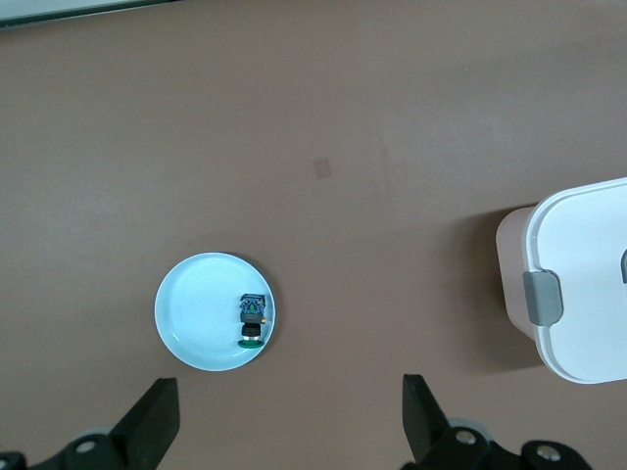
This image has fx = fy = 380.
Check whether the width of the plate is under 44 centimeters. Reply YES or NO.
YES.
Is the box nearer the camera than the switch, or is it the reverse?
box
